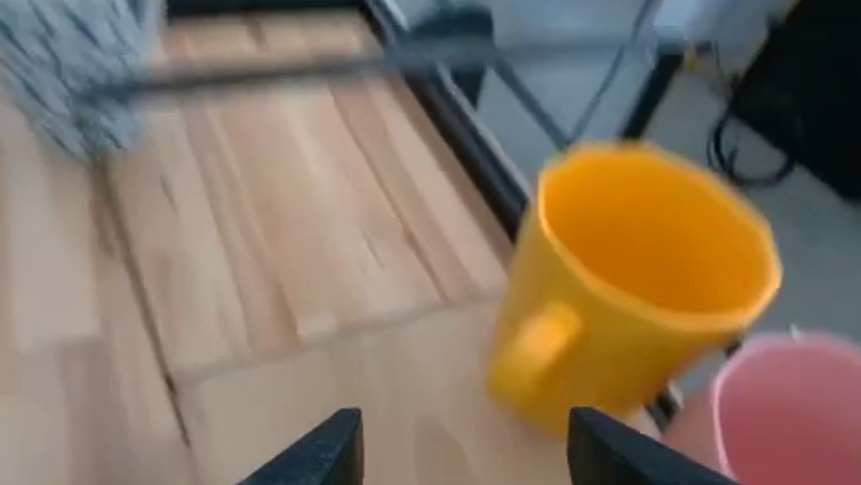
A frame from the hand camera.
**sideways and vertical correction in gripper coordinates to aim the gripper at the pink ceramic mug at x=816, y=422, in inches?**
Right by 4.8 inches, then down by 1.6 inches

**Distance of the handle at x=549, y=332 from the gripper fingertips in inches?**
3.5 inches

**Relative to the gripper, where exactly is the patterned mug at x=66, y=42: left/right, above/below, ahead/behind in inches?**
Left by 7.9 inches, then up by 3.5 inches, then forward by 9.9 inches

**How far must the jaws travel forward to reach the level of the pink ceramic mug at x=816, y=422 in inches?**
2.9 inches

